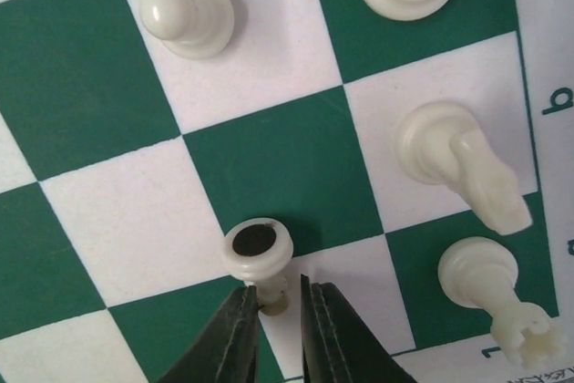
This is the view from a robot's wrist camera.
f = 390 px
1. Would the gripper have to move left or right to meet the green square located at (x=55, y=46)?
left
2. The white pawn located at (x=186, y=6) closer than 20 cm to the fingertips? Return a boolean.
true
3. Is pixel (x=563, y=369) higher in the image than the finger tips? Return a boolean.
false
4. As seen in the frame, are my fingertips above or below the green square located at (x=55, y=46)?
below
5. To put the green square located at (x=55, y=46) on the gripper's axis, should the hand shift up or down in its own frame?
up
